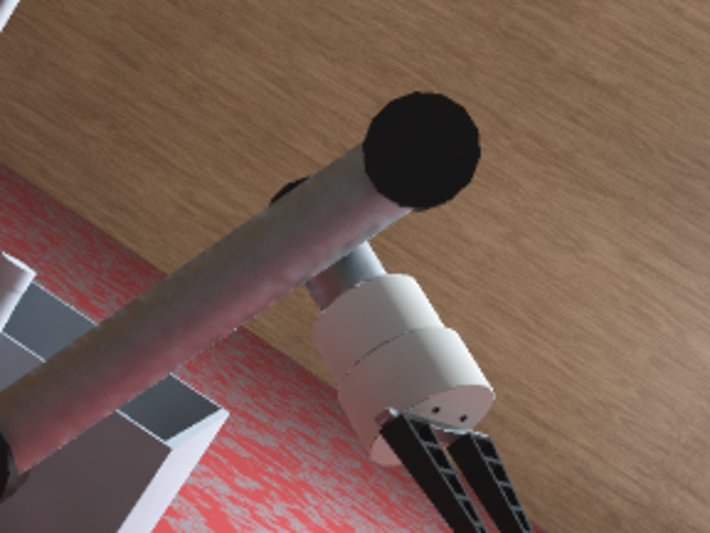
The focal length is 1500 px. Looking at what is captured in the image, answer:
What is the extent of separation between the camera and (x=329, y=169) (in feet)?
2.790

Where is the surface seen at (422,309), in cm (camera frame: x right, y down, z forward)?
(4.0, 2.6, 93.2)

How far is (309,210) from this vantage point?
33.01 inches

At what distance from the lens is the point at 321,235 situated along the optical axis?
838 mm

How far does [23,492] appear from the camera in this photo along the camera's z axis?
1183mm

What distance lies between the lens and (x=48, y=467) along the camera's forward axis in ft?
3.881

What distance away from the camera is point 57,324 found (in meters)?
1.559

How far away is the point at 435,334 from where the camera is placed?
35.94 inches

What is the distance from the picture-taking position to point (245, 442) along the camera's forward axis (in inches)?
103.87

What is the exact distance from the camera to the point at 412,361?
0.897 meters
